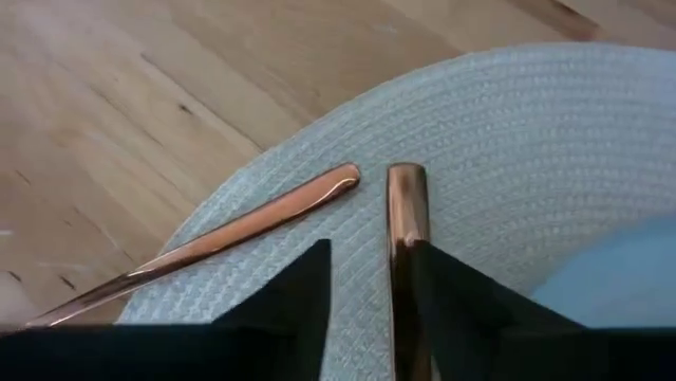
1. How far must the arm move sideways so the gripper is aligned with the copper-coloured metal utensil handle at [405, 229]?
Probably 0.012 m right.
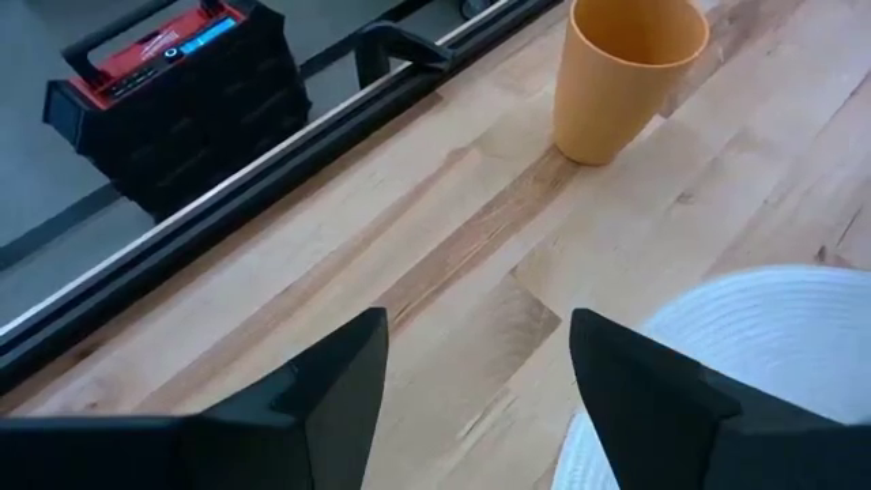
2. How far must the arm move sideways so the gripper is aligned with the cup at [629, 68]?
Probably 0.102 m right.
